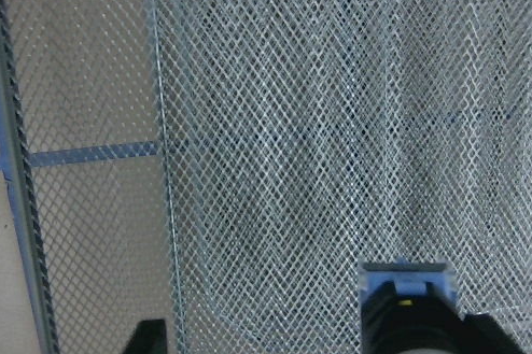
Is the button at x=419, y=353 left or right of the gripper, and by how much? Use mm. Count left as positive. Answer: -31
